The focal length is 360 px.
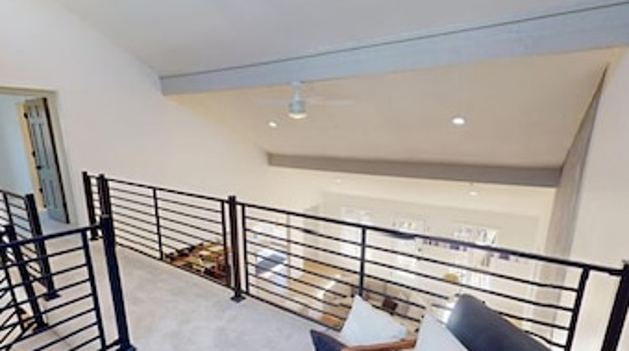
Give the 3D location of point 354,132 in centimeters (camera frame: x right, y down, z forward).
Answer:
(53, -55, 510)

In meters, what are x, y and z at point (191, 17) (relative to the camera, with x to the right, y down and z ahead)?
(-1.19, -1.47, 3.59)

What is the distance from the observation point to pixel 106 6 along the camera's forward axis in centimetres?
386

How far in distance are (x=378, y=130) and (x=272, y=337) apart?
311cm

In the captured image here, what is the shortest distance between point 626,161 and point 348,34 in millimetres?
2196

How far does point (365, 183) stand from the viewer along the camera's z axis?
7.65 meters

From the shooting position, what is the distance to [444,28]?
2899 millimetres

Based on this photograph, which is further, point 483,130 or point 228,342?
point 483,130

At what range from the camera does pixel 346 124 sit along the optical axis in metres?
4.91

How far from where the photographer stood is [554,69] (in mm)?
2780

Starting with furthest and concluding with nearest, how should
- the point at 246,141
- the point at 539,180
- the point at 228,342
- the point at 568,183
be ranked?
the point at 246,141, the point at 539,180, the point at 568,183, the point at 228,342

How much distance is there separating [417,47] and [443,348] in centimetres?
241

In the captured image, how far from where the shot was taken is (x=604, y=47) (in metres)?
2.38

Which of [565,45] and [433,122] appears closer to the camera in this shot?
[565,45]

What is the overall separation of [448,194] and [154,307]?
5703 millimetres

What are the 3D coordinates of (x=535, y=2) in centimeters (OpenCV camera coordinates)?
(143, -110, 249)

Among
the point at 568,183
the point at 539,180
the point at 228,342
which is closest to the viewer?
the point at 228,342

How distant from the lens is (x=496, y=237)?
7426mm

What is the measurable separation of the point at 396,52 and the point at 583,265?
2.19 metres

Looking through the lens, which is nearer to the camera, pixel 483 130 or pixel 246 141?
pixel 483 130

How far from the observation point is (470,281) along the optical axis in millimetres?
8940

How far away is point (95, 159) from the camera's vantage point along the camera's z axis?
454cm

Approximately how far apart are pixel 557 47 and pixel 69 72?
4816mm
